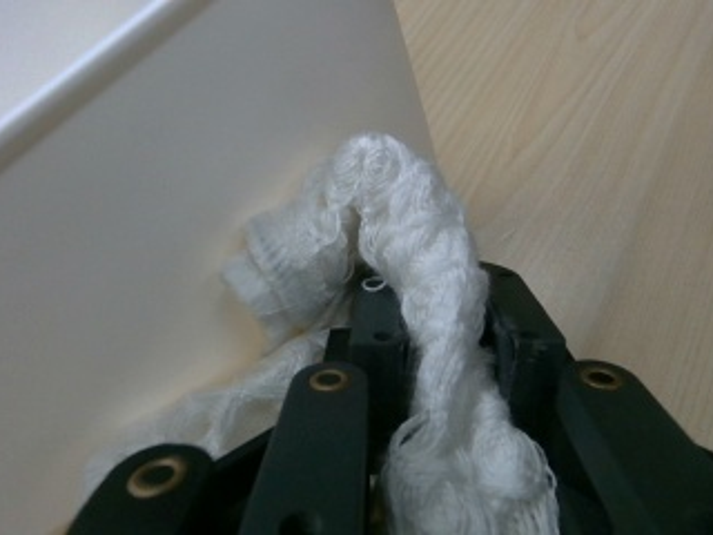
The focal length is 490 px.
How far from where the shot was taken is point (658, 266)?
173 mm

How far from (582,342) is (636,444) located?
0.123m

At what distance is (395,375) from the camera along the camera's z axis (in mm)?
78

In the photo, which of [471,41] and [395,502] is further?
[471,41]

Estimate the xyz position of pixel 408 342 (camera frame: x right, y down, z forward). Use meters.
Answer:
(0.009, 0.013, 0.083)

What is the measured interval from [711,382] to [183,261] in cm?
16.0

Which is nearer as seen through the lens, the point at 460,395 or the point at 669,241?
the point at 460,395

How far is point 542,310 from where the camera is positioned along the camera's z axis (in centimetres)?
8.4

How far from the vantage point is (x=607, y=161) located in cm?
20.6

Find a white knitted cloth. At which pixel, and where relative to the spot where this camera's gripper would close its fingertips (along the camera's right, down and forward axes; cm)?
(415,224), offset (-0.8, -1.6, -2.3)

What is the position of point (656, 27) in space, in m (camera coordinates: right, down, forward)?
(0.157, -0.126, 0.239)

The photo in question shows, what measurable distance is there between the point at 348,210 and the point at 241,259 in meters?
0.024

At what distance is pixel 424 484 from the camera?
6.7cm

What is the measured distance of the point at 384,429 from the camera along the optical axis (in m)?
0.079

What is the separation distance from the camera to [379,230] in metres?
0.092

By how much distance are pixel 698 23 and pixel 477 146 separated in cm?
13.0

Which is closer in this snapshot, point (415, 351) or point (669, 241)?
point (415, 351)

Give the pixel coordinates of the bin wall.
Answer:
(148, 168)

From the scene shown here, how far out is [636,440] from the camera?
0.056m
